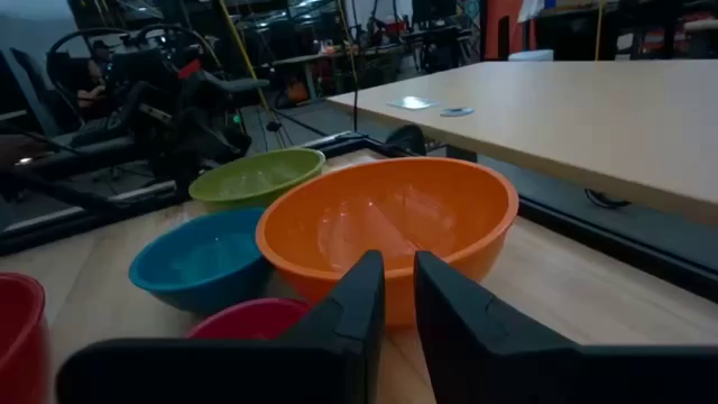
<question>depth check: the point at (432, 274) vs the point at (18, 229), which is farther
Use a full sentence.</question>
<answer>Out of the point at (432, 274) and the point at (18, 229), the one further from the camera is the point at (18, 229).</answer>
<question>Quick one: depth of the orange bowl located at (393, 226)? Use a full sentence.</question>
<answer>From the viewpoint of this photo, the orange bowl located at (393, 226) is 15.0 in away.</answer>
<question>Taking depth into account, what's the distance between the point at (368, 333) and the orange bowl located at (393, 226)? Reply in plain English.</question>
<answer>Straight-line distance, the point at (368, 333) to the orange bowl located at (393, 226): 12.6 in.</answer>
<question>Say the depth of the point at (661, 146). Use a full sentence.</question>
<answer>The point at (661, 146) lies at roughly 18.8 in from the camera.</answer>
<question>depth of the point at (686, 99)
Use a full sentence.</question>
<answer>Measured from the camera, the point at (686, 99) is 25.3 in away.</answer>
<question>how far is the point at (628, 40) from the point at (394, 219) in real life
Use a full sentence.</question>
<answer>The real-world distance between the point at (394, 219) and the point at (628, 40) is approximately 154.5 in.</answer>
